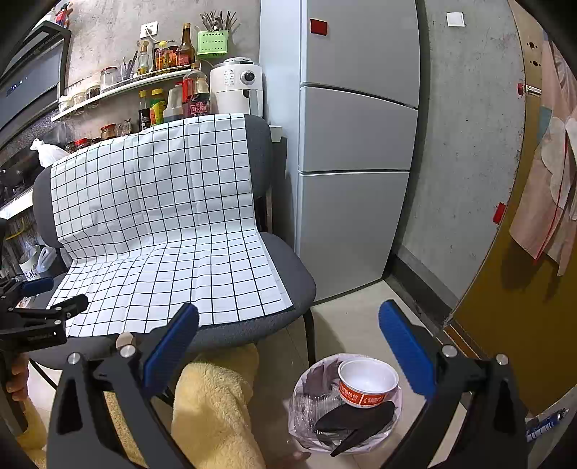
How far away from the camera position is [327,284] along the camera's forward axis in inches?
37.12

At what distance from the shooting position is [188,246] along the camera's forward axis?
1.919 feet

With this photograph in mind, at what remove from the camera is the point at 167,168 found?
526 millimetres

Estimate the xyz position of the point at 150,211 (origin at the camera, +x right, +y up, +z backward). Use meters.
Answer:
(-0.399, 0.094, -0.551)

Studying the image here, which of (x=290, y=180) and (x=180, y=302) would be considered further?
(x=290, y=180)

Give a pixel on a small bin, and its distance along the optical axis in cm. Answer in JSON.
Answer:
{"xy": [306, 382], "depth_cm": 44.6}

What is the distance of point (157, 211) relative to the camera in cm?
56.1

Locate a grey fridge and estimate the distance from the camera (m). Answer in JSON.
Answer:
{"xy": [357, 144], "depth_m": 0.633}

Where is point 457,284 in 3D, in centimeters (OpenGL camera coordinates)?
(71.9, -17.5, -72.8)

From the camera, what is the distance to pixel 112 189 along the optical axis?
465 mm

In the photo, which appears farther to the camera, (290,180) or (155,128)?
(290,180)

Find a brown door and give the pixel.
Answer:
(512,288)

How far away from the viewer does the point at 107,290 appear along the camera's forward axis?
1.303ft

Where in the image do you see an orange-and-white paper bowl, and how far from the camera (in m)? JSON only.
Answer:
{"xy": [366, 384], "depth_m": 0.401}

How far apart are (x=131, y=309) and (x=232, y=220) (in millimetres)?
386

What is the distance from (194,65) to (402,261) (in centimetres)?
129.6

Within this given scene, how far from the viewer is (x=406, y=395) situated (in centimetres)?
58.8

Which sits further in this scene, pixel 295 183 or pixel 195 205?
pixel 295 183

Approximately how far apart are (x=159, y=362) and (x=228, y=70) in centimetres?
92.6

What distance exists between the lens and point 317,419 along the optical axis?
38.2cm

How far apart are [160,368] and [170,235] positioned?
2.049 ft
